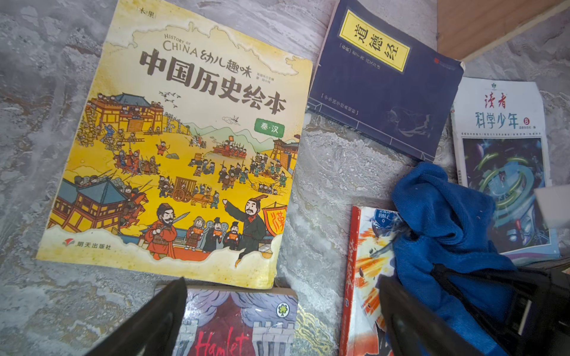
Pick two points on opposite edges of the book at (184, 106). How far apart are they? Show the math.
Real span ≈ 23.2 cm
Endpoints: (154, 273), (201, 16)
Apparent span = √((201 - 154)² + (273 - 16)²) = 261 px
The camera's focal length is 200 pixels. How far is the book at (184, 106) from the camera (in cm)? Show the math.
Depth = focal length · real span / apparent span = 200 · 23.2 / 261 = 17.8 cm
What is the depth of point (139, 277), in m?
0.174
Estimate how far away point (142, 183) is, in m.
0.177
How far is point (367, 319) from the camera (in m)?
0.215
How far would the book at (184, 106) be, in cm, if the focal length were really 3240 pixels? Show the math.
Depth = focal length · real span / apparent span = 3240 · 23.2 / 261 = 288.0 cm
